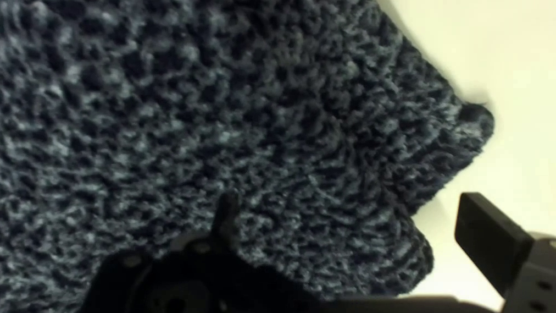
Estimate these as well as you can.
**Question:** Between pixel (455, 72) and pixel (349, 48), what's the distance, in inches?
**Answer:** Straight line: 2.5 in.

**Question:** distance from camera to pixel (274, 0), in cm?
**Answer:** About 18.1 cm from the camera.

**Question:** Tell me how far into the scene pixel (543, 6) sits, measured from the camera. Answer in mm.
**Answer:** Depth: 210 mm.

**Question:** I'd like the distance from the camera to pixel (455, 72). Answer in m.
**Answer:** Its depth is about 0.227 m.

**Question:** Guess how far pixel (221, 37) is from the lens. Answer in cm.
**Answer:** 15.7 cm.

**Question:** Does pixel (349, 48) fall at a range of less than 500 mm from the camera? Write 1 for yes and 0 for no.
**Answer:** 1

